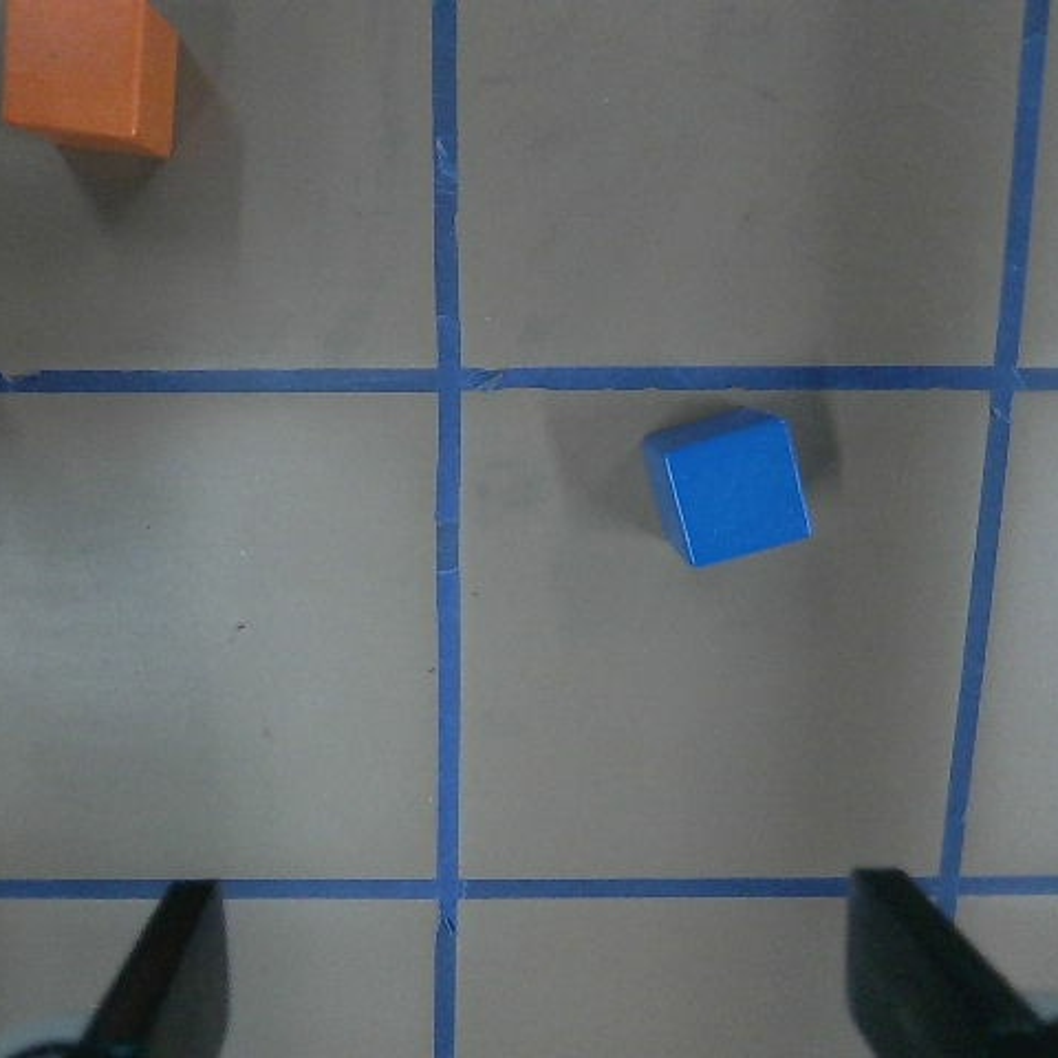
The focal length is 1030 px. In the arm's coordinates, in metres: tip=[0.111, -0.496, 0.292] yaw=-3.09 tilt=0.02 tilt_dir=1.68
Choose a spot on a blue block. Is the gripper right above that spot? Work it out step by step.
Blue block: at (726, 479)
Going straight down, the gripper lands at: (481, 569)
Error right in the picture ≈ 0.093 m
Error up in the picture ≈ 0.042 m
Picture right, in the arm's axes = (cos(yaw), sin(yaw)) = (cos(-3.09), sin(-3.09)) = (-0.999, -0.052)
Picture up, in the arm's axes = (-sin(yaw), cos(yaw)) = (0.052, -0.999)
Move = error right × picture right + error up × picture up = 0.093 × (-0.999, -0.052) + 0.042 × (0.052, -0.999) = (-0.091, -0.047) m
Target = tip + move = (0.111, -0.496) + (-0.091, -0.047) = (0.020, -0.543) m
Length of the move = √((-0.091)² + (-0.047)²) = 0.102 m
Lined up (within 0.02 m)? 0.102 ≥ 0.02, so no
